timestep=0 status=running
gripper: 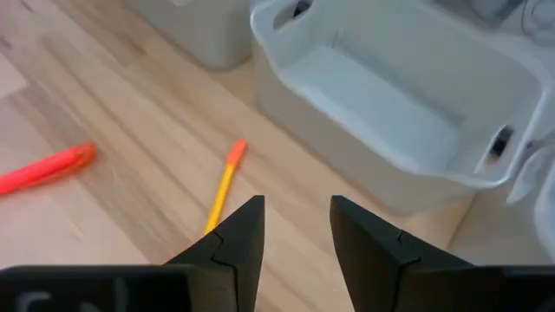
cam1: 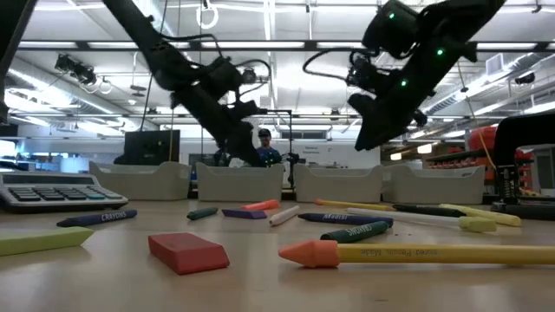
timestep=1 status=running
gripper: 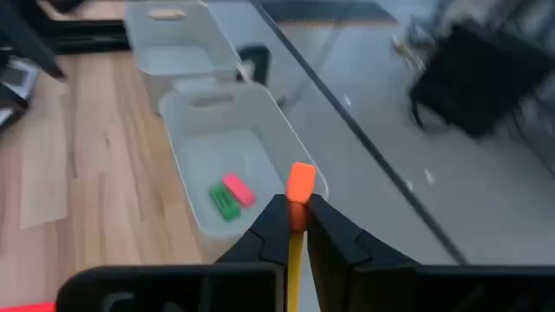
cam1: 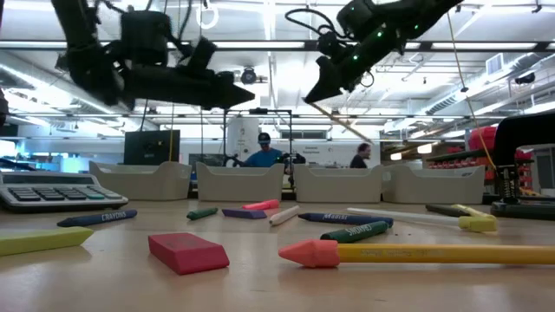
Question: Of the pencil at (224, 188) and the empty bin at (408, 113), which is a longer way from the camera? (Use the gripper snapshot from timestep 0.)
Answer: It would be the empty bin.

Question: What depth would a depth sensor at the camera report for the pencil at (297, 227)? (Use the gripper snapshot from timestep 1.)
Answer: 10.0cm, roughly.

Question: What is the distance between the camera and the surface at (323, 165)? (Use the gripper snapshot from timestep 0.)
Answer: Around 24.1cm.

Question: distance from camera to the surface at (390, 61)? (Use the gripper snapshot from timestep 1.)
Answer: 237.0cm, roughly.

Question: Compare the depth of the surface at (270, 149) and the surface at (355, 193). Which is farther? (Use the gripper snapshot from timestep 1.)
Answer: I think the surface at (355, 193).

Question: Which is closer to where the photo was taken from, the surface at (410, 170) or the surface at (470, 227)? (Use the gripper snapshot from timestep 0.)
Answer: It's the surface at (410, 170).

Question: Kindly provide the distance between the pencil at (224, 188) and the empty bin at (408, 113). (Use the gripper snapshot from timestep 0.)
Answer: Looks like 19.4cm.

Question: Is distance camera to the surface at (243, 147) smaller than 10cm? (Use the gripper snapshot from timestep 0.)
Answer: No.

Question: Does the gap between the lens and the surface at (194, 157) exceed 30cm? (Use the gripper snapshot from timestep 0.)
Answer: No.

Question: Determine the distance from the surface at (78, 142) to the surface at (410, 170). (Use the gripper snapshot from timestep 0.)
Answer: The distance is about 24.9cm.

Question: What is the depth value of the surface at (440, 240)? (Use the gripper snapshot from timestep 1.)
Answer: The surface at (440, 240) sits about 133.2cm away.

